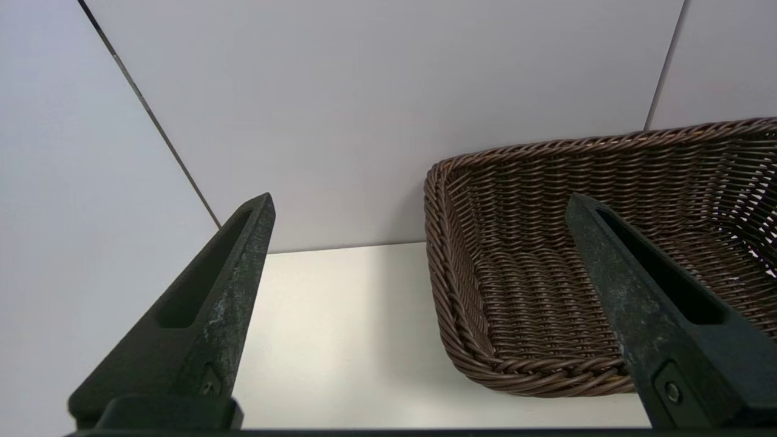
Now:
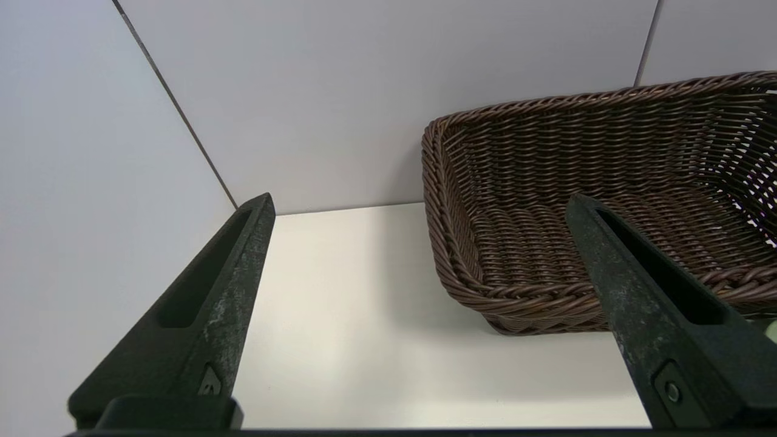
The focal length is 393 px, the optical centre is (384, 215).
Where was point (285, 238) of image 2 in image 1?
[280, 278]
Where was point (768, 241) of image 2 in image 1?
out of view
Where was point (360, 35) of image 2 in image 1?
[361, 77]
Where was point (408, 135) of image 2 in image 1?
[410, 176]
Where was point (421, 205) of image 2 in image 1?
[423, 245]
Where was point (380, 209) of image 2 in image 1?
[380, 249]
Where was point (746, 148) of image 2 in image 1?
[762, 194]
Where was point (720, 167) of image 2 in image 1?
[734, 213]
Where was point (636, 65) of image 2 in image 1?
[646, 110]
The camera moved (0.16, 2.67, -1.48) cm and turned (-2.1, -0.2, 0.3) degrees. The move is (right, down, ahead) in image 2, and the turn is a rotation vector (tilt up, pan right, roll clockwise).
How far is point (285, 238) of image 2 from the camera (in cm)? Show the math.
In image 1: (280, 278)
Lens distortion: small
Corrected for the turn = (280, 278) rotated by (2.1, 0.2, -0.3) degrees = (282, 264)
Disparity in y = 264 - 238 = 26 px
Pixels from centre = 264 - 215 = 49 px
Depth = (focal length * move down - pixels from centre * move ahead) / disparity = (393 * 2.67 - 49 * (-1.48)) / 26 = (1049.31 - (-72.52)) / 26 = 1121.83 / 26 = 43.1 cm
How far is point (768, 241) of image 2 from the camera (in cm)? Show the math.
In image 1: out of view, so can't triangulate
Estimated depth ≈ 30.7 cm
